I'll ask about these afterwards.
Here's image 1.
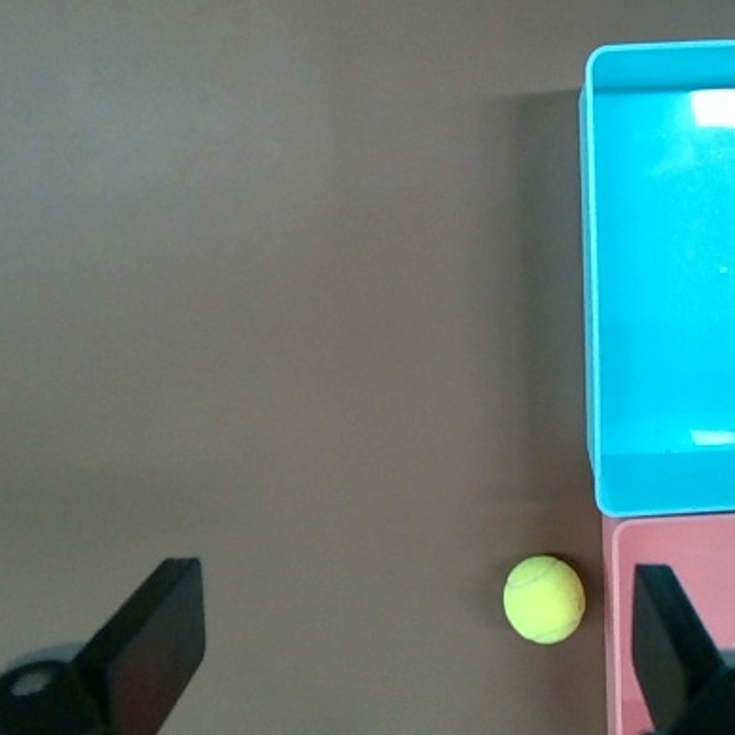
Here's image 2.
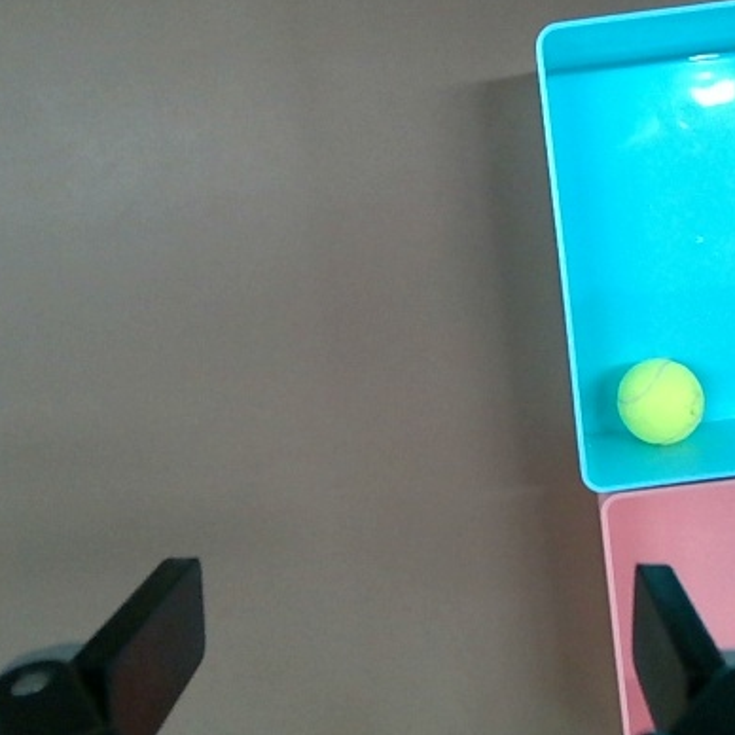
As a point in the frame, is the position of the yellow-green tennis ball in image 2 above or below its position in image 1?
above

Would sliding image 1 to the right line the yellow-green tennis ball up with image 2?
yes

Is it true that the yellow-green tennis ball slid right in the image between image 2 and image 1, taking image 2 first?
no

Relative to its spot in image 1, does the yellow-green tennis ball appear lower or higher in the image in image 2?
higher

